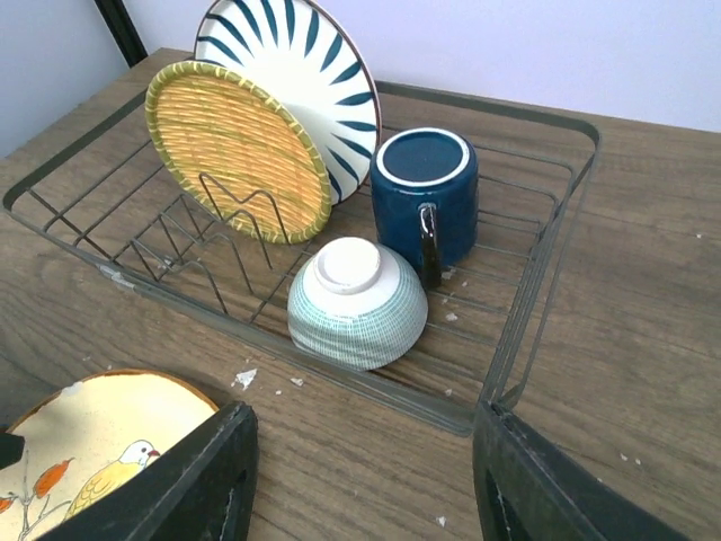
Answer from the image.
- Determine whether the mug is narrower than 0.2 metres. Write 1 for yes and 0 for no.
= 1
- How far away from the viewer does the rack sit in meters? Just the number.
= 0.384
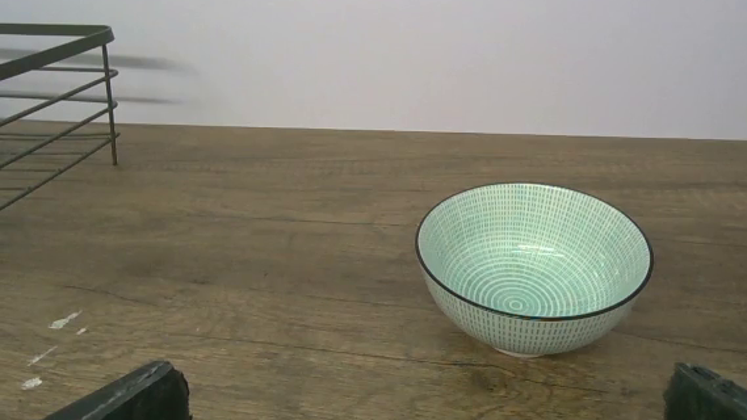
- How far away from the viewer does the bowl sit in meters? Just the number.
= 0.289
